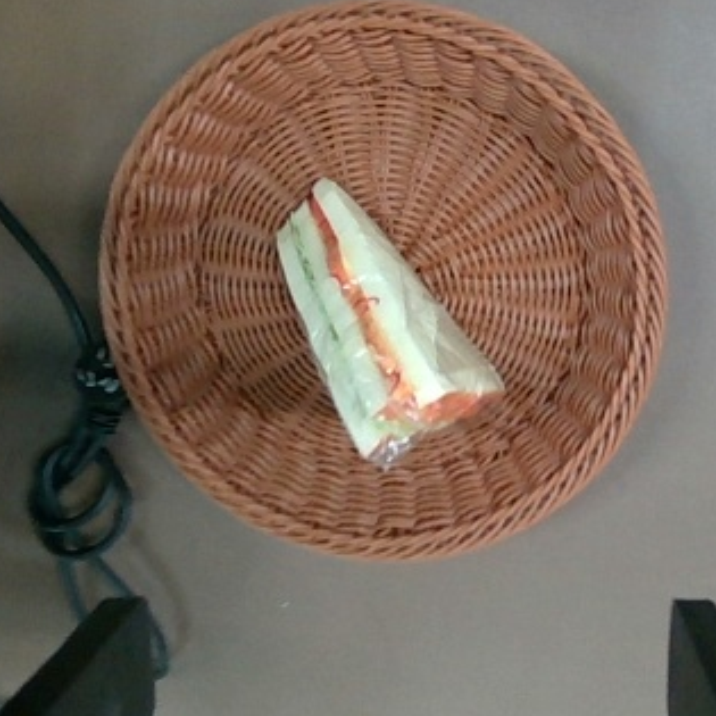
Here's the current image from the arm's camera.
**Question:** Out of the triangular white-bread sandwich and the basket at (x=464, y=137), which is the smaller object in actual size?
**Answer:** the triangular white-bread sandwich

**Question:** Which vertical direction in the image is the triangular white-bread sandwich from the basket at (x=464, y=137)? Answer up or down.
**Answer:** down

